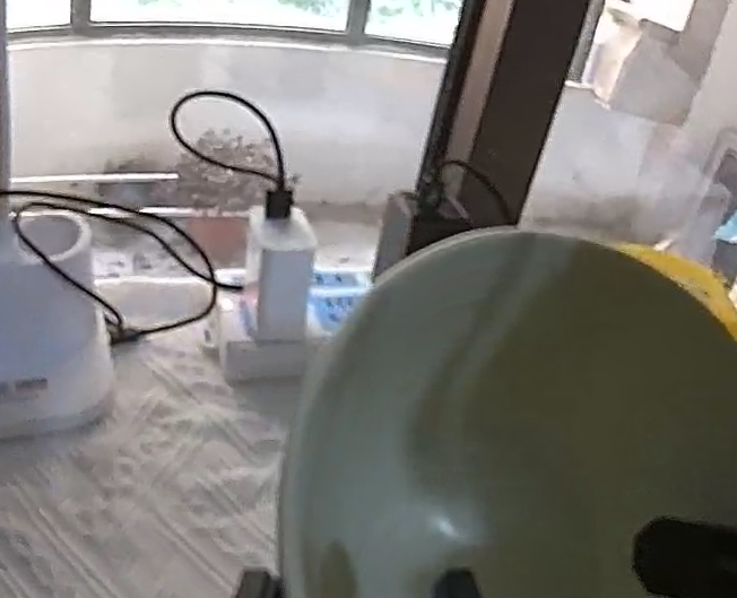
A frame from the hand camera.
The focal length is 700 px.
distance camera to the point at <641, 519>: 15 centimeters.
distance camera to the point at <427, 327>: 15 centimeters.
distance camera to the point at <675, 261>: 43 centimeters.
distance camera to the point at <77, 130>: 161 centimeters.
